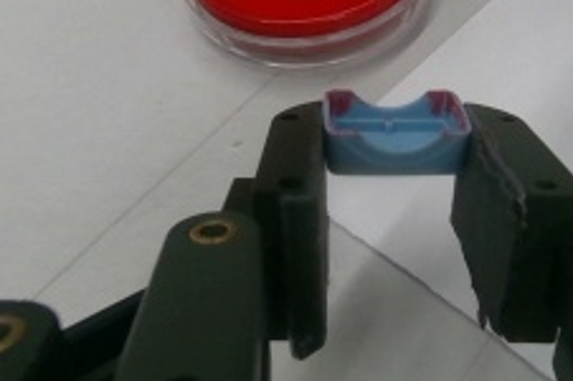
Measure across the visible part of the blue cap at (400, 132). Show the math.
Physical size ≈ 2.3 cm
Opposite edges: (325, 132), (470, 132)
Apparent size = 470 - 325 = 145 px
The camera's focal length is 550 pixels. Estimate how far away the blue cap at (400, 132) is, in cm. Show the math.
Depth = focal length × physical size / apparent size = 550 × 2.3 / 145 = 8.7 cm
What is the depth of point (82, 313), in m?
0.128
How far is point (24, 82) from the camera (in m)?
0.166
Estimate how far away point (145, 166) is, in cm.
14.8
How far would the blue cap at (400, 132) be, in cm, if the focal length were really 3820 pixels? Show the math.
Depth = focal length × physical size / apparent size = 3820 × 2.3 / 145 = 60.6 cm
